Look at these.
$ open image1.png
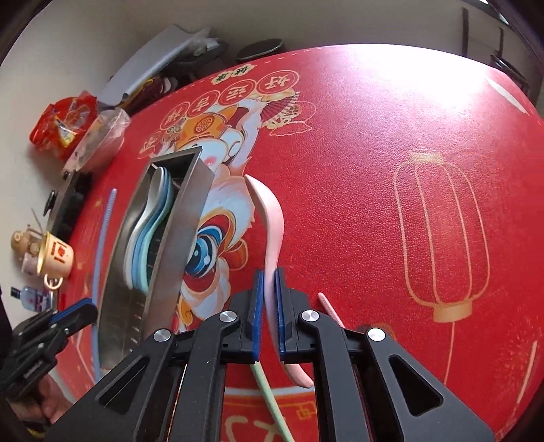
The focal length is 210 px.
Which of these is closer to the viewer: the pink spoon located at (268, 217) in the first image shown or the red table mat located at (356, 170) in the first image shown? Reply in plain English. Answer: The closer one is the pink spoon.
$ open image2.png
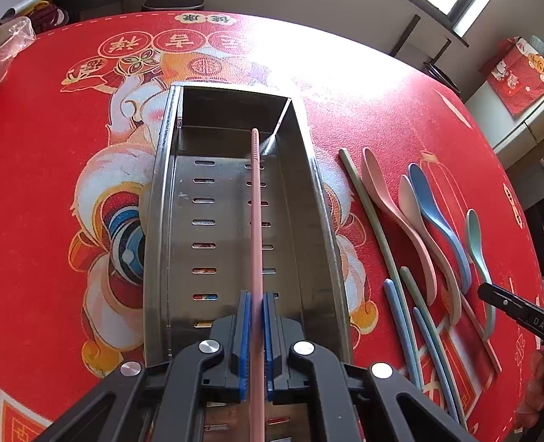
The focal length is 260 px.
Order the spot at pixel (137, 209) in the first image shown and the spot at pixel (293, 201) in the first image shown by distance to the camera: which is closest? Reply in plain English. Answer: Pretty sure it's the spot at pixel (293, 201) in the first image shown.
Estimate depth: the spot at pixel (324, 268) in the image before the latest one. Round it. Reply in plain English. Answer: That's 15 centimetres.
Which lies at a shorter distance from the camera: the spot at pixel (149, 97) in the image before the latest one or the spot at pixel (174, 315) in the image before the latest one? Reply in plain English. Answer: Looks like the spot at pixel (174, 315) in the image before the latest one.
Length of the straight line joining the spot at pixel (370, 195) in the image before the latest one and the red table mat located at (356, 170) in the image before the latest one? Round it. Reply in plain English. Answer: I'd say 3 centimetres.
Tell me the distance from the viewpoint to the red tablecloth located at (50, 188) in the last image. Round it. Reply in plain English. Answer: Approximately 13 centimetres.
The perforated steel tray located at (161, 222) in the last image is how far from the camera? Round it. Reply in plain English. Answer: The perforated steel tray located at (161, 222) in the last image sits about 11 centimetres away.
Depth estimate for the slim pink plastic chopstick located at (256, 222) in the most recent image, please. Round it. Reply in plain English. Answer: Somewhere near 14 centimetres.
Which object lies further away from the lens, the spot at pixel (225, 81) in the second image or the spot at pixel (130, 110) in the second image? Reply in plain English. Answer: The farther one is the spot at pixel (225, 81) in the second image.
